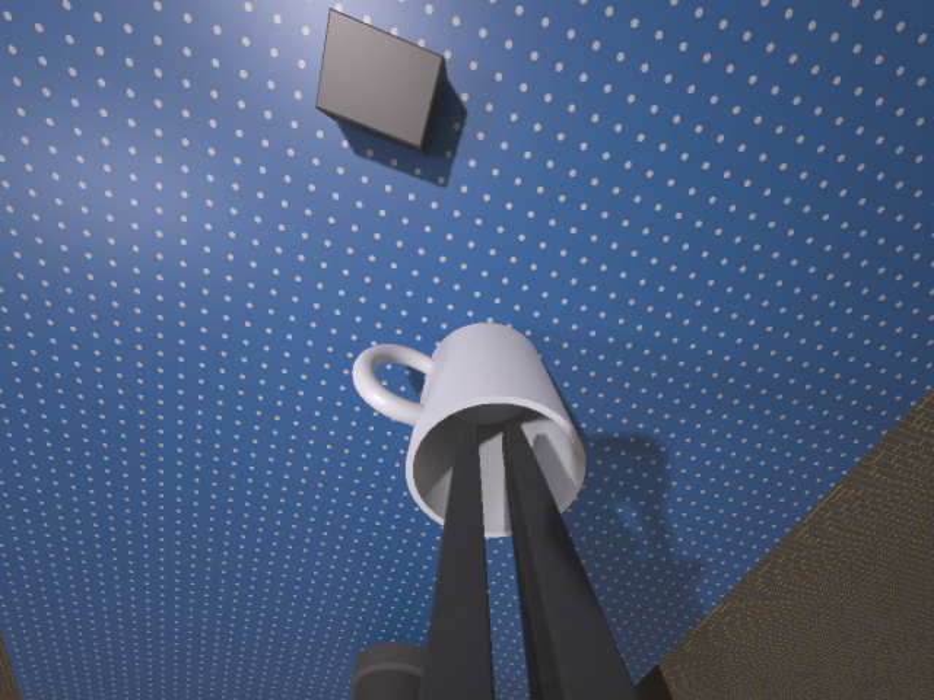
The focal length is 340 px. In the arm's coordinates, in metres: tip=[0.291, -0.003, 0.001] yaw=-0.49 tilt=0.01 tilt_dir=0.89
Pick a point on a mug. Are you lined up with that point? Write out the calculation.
Mug: at (469, 381)
Going straight down, the gripper lands at: (481, 349)
Offset right in the image: about -0.008 m
Offset up in the image: about 0.014 m (as if seen from straight overhead; perspective puts the point's pixel below the landing spot)
Image right, in the arm's axes = (cos(yaw), sin(yaw)) = (cos(-0.49), sin(-0.49)) = (0.882, -0.471)
Image up, in the arm's axes = (-sin(yaw), cos(yaw)) = (0.471, 0.882)
Move = offset right * image right + offset up * image up = -0.008 * (0.882, -0.471) + 0.014 * (0.471, 0.882) = (0.000, 0.016) m
New position = tip + move = (0.291, -0.003) + (0.000, 0.016) = (0.291, 0.013) m
Length of the move = sqrt(0.000^2 + 0.016^2) = 0.016 m
Lined up (within 0.02 m)? 0.016 < 0.02, so yes
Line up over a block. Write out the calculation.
Block: at (380, 83)
Going straight down, the gripper lands at: (481, 349)
Offset right in the image: about -0.047 m
Offset up in the image: about 0.129 m
Image right, in the arm's axes = (cos(yaw), sin(yaw)) = (cos(-0.49), sin(-0.49)) = (0.882, -0.471)
Image up, in the arm's axes = (-sin(yaw), cos(yaw)) = (0.471, 0.882)
Move = offset right * image right + offset up * image up = -0.047 * (0.882, -0.471) + 0.129 * (0.471, 0.882) = (0.019, 0.136) m
New position = tip + move = (0.291, -0.003) + (0.019, 0.136) = (0.310, 0.133) m
Length of the move = sqrt(0.019^2 + 0.136^2) = 0.137 m
Lined up to begin with (within 0.02 m)? 0.137 >= 0.02, so no
